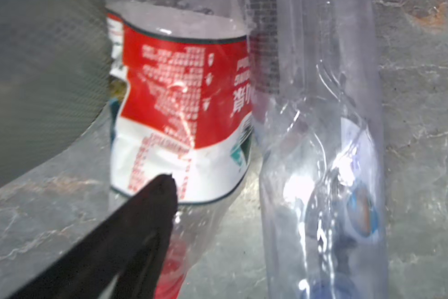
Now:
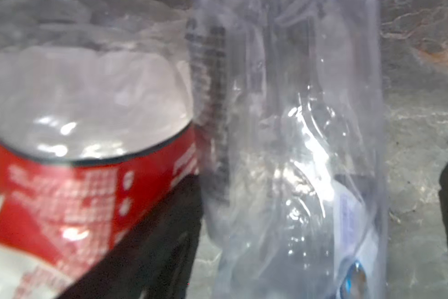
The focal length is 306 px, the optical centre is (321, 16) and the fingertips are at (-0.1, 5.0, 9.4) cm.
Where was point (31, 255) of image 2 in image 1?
[147, 126]
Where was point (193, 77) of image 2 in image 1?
[252, 12]
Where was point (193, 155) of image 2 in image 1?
[248, 66]
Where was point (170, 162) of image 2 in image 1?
[235, 59]
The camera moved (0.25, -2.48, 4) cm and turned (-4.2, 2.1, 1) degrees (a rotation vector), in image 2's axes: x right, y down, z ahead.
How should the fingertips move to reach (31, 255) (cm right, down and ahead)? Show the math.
In image 1: (147, 126)
Lens distortion: small
Without the rotation = (147, 126) rotated by (4.2, -2.1, -1) degrees = (138, 106)
Shift in y = 106 - 255 = -149 px
Pixels from centre = 106 - 16 = 90 px
Depth = (focal length * move down - pixels from centre * move ahead) / shift = (306 * (-2.48) - 90 * 4) / (-149) = (-758.88 - 360) / (-149) = -1118.88 / (-149) = 7.5 cm
Right of the camera ~ -7.1 cm
Down from the camera ~ 5.5 cm
Offset = (right, down, depth) - fingertips = (-7.1, 5.5, 7.5) - (-0.1, 5.0, 9.4) = (-7.0, 0.5, -1.9) cm
Is that point where the fingertips would close? no
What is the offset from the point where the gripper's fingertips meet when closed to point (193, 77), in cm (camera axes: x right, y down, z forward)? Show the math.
In image 1: (252, 12)
Lens distortion: small
Without the rotation = (252, 12) rotated by (4.2, -2.1, -1) degrees = (240, -9)
Shift in y = -9 - 77 = -86 px
Pixels from centre = -9 - 16 = -25 px
Depth = (focal length * move down - pixels from centre * move ahead) / shift = (306 * (-2.48) - (-25) * 4) / (-86) = (-758.88 - (-100)) / (-86) = -658.88 / (-86) = 7.7 cm
Right of the camera = (x - centre x) * depth / focal length = (193 - 321) * 7.7 / 306 = -3.2 cm
Down from the camera = (y - centre y) * depth / focal length = (77 - 16) * 7.7 / 306 = 1.5 cm
Offset = (right, down, depth) - fingertips = (-3.2, 1.5, 7.7) - (-0.1, 5.0, 9.4) = (-3.1, -3.5, -1.7) cm
Is that point where the fingertips would close? no
